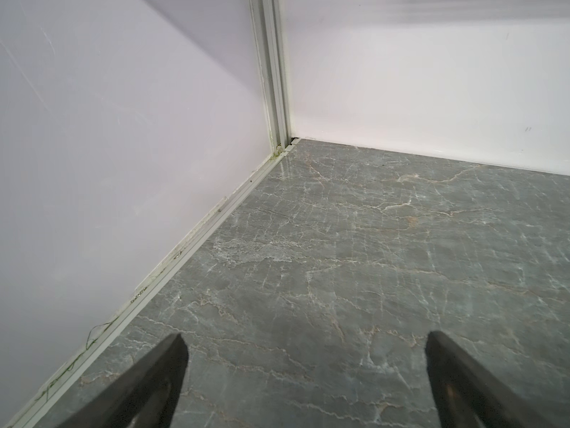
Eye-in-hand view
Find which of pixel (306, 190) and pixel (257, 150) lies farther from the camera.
Of the two, pixel (306, 190) and pixel (257, 150), the farther is pixel (257, 150).

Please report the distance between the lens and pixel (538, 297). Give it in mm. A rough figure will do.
In this image, the depth of pixel (538, 297) is roughly 197 mm.

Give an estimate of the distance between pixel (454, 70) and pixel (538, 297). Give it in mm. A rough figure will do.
Pixel (454, 70) and pixel (538, 297) sit about 287 mm from each other.

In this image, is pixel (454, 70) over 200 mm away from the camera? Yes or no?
Yes

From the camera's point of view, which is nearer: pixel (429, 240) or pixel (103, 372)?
Between pixel (103, 372) and pixel (429, 240), the nearer to the camera turns out to be pixel (103, 372).

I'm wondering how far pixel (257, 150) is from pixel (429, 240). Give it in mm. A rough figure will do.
Between pixel (429, 240) and pixel (257, 150), the distance is 322 mm.

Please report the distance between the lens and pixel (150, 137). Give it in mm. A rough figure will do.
The camera is separated from pixel (150, 137) by 284 mm.

